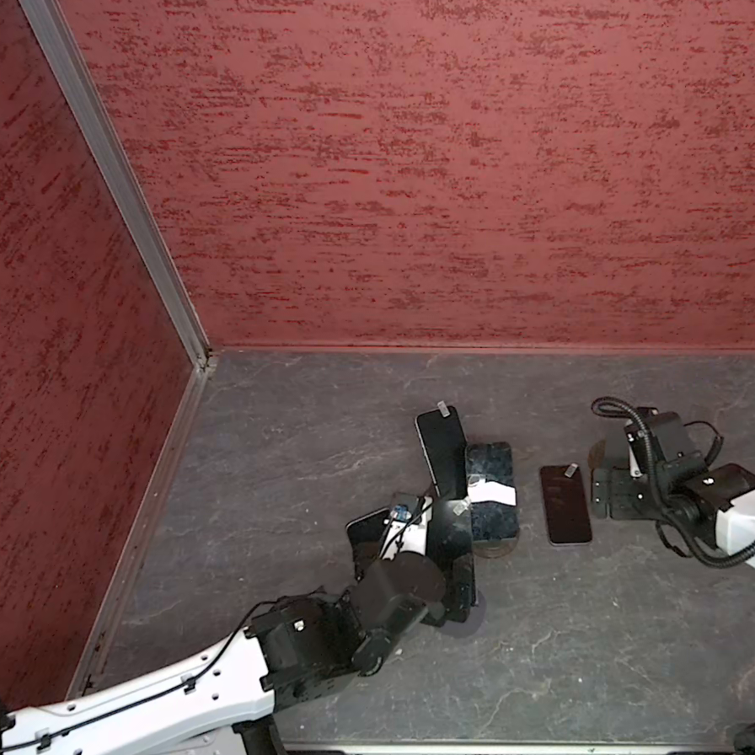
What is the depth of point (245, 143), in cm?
92.8
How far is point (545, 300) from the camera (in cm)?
116.5
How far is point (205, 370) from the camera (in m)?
1.229
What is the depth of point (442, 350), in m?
1.246
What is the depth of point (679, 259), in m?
1.092
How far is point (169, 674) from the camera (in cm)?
48.4
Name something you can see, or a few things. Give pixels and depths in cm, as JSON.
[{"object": "pink edged phone", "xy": [565, 493], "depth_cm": 102.2}]
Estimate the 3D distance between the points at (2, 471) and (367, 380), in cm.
59.3
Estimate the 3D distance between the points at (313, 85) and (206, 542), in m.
0.703
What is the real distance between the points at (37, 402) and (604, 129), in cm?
87.1
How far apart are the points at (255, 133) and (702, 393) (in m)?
0.900
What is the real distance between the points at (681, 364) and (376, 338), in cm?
61.9
